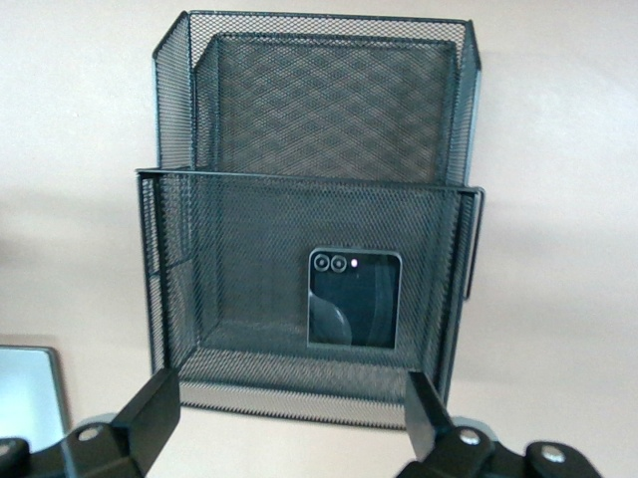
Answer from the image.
* **Image vertical correction to aim the jaws at the phone at pixel (353, 283):** Up.
* **sideways alignment to the phone at pixel (353, 283):** 0.037m right.
* **end effector to the phone at pixel (353, 283) axial:** 0.138m.
